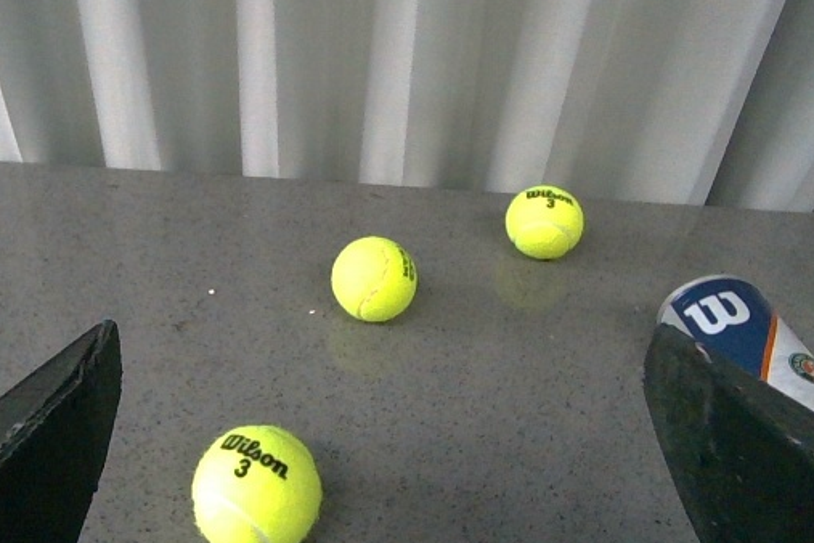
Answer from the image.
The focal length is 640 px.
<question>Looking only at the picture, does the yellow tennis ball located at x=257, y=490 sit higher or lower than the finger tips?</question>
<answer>lower</answer>
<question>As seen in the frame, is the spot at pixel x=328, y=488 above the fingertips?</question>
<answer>no</answer>
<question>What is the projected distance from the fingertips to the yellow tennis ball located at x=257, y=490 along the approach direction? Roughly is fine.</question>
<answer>5 inches</answer>
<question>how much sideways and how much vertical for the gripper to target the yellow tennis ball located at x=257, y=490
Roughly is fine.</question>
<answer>2 inches to the left, 8 inches down</answer>
